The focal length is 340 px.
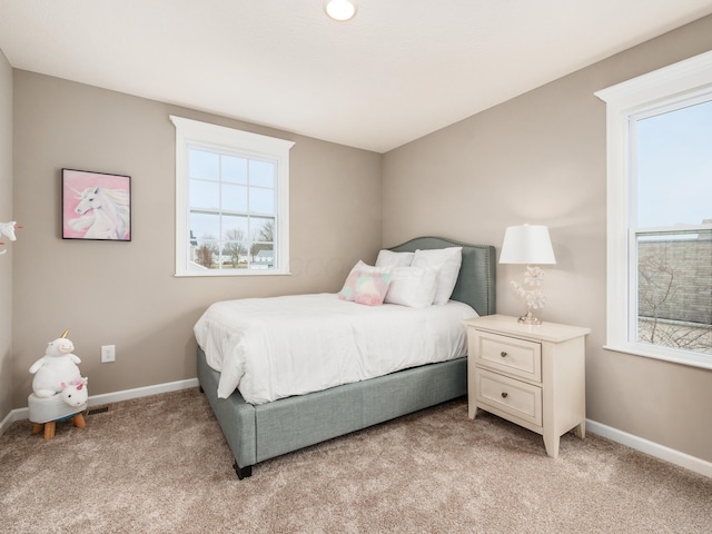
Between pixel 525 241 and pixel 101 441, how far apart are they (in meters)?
2.97

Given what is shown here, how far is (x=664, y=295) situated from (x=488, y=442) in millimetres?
1381

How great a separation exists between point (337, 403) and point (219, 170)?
2417 millimetres

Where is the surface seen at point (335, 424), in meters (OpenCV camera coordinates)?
(-0.12, 0.92, 2.00)

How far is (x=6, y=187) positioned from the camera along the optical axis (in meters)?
2.29

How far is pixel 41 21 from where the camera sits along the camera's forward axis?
1.93m

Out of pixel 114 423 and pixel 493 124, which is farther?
pixel 493 124

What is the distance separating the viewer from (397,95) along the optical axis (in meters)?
2.75

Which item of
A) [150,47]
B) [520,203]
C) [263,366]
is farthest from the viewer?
[520,203]

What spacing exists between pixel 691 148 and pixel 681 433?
160cm

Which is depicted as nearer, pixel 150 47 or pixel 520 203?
pixel 150 47

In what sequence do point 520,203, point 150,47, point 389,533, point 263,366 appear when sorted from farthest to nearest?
point 520,203
point 150,47
point 263,366
point 389,533

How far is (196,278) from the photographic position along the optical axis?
121 inches

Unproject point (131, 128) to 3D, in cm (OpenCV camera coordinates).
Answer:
(-181, -112, 277)

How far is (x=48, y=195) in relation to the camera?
2494 mm

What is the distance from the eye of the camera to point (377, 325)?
7.38 ft

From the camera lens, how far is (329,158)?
12.5 feet

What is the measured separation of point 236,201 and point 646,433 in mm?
3550

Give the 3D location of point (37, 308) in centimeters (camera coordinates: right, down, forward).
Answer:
(-231, 30, 248)

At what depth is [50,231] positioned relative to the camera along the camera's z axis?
251cm

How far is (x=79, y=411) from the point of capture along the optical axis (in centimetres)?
224

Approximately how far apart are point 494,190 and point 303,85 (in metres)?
1.77

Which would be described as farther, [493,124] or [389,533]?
[493,124]
